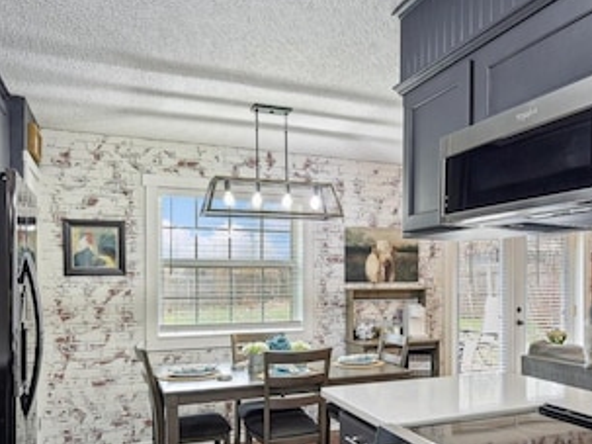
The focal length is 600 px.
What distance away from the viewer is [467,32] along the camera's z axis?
6.94 feet

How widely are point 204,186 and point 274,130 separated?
839 millimetres

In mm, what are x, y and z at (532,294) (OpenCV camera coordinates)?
(2226, 678, 5359)

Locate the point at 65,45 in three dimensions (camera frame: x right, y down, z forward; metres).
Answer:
(-1.07, -0.82, 3.11)

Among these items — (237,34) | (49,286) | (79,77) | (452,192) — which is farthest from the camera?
(49,286)

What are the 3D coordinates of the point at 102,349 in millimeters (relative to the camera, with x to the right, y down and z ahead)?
(-1441, 979, 4682)

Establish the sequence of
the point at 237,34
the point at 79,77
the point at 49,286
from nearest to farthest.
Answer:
the point at 237,34, the point at 79,77, the point at 49,286

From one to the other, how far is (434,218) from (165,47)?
1628 millimetres

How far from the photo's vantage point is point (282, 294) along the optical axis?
5174mm

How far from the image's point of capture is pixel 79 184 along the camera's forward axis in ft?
15.6

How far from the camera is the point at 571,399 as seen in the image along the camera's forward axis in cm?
197

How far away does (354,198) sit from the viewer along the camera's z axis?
545cm

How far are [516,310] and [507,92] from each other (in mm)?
3871

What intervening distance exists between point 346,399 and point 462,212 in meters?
0.80

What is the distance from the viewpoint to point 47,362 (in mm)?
4554

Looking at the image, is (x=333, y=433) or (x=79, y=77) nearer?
(x=79, y=77)

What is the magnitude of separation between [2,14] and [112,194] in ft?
7.06

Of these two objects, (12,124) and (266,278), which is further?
(266,278)

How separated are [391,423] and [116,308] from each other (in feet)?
11.1

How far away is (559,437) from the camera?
1.60 metres

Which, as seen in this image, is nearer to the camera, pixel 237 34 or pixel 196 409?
pixel 237 34

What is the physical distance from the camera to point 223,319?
16.4 feet

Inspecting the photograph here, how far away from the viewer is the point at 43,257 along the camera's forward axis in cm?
458
